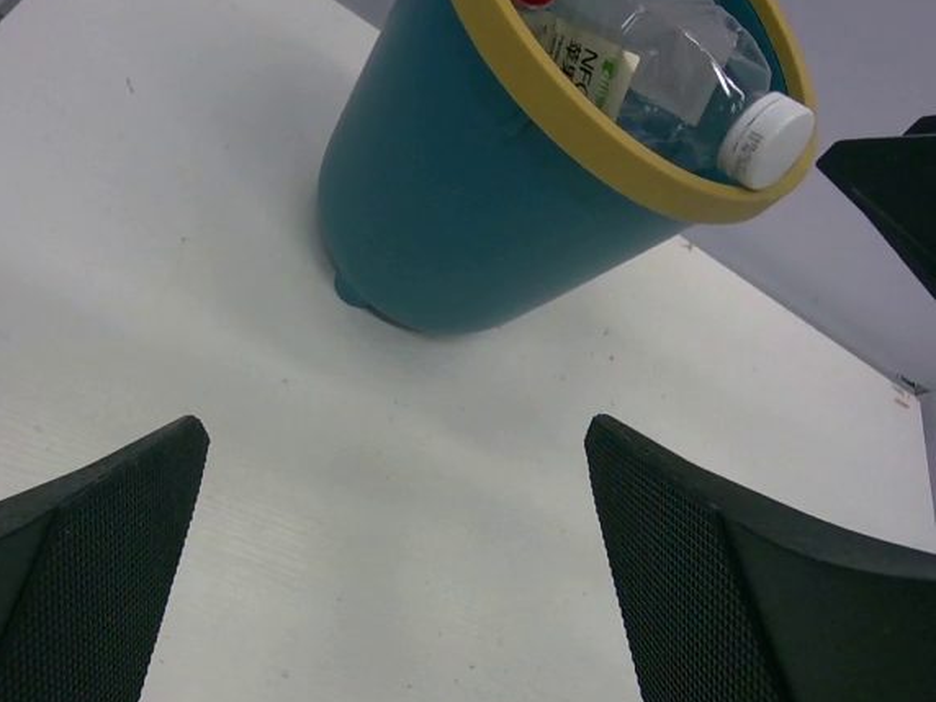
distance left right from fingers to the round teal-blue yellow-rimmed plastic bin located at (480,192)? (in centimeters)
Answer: Roughly 3.9 centimeters to the right for the round teal-blue yellow-rimmed plastic bin located at (480,192).
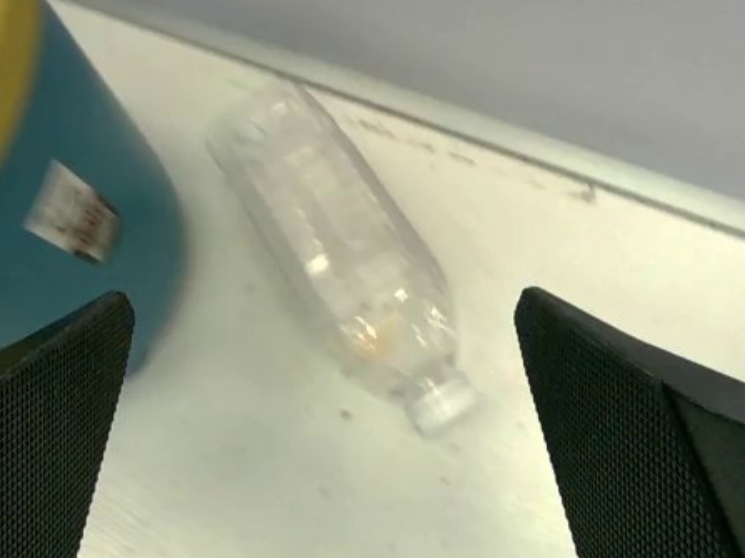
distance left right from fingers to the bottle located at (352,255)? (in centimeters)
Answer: Roughly 1.4 centimeters to the right for the bottle located at (352,255).
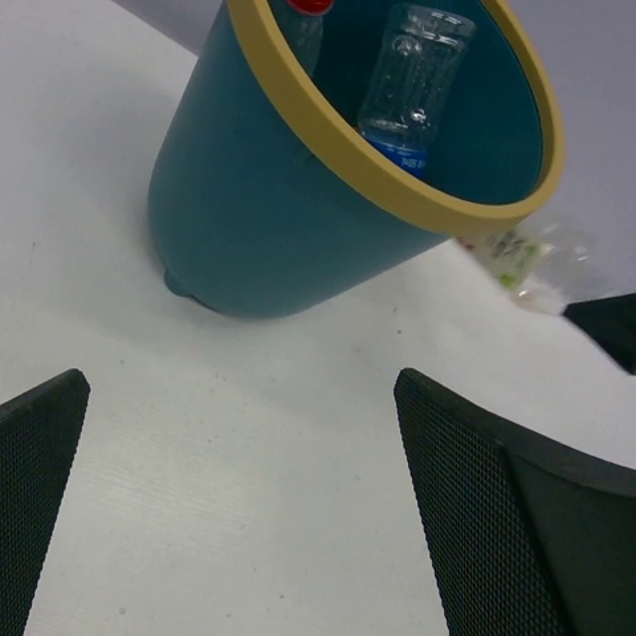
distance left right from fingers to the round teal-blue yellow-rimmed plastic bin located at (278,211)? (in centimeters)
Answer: Roughly 1.9 centimeters to the right for the round teal-blue yellow-rimmed plastic bin located at (278,211).
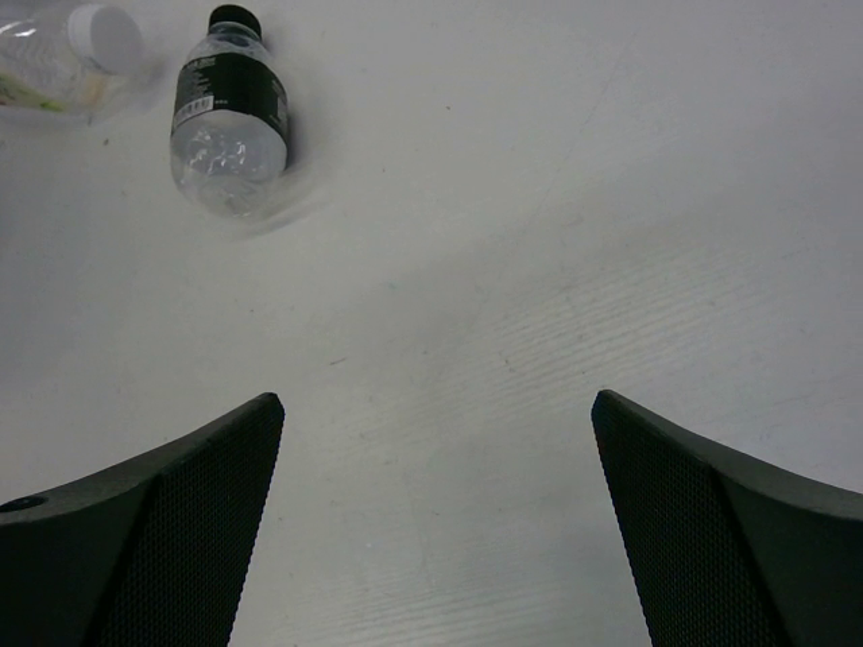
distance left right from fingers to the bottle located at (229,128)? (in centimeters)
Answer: Roughly 11.0 centimeters to the left for the bottle located at (229,128).
